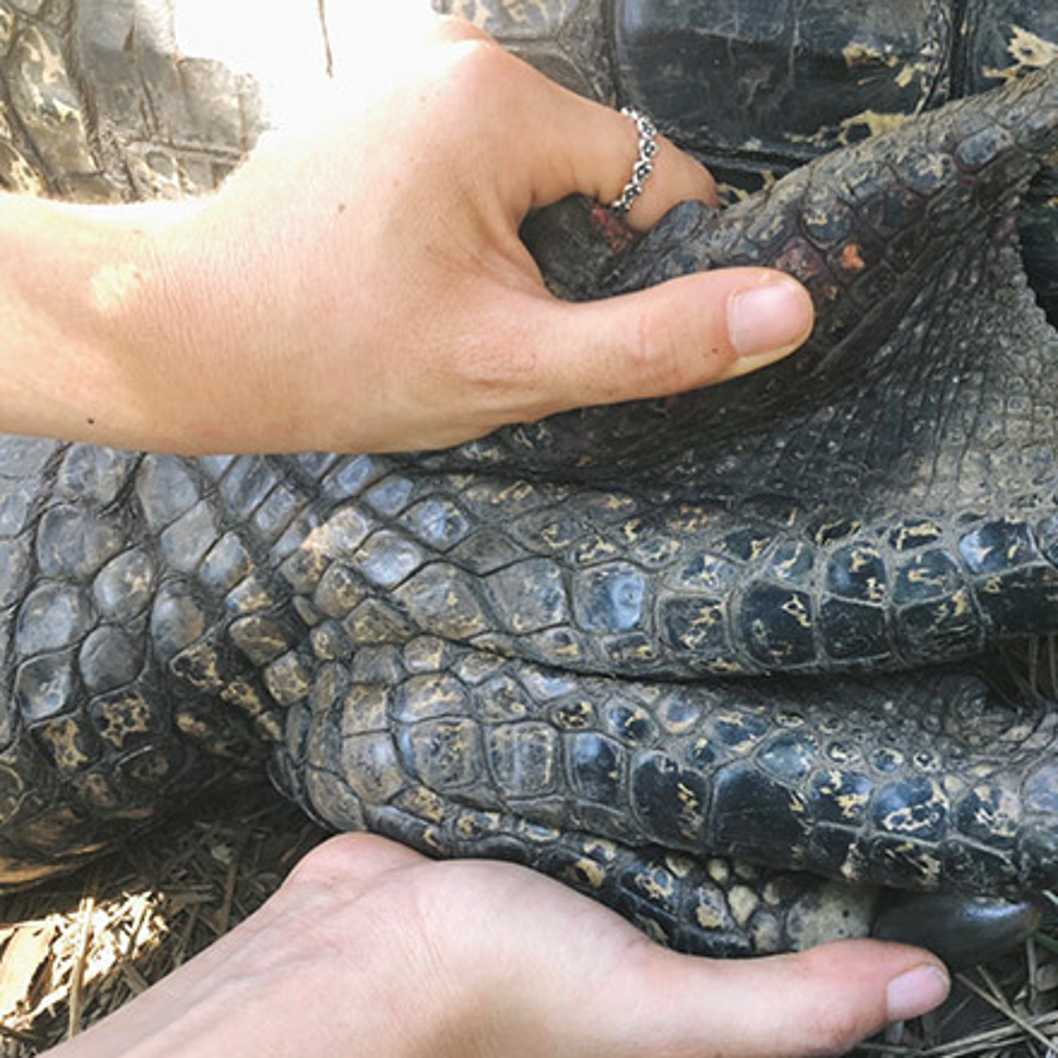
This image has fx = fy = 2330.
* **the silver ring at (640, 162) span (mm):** 20
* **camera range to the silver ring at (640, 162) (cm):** 46.1
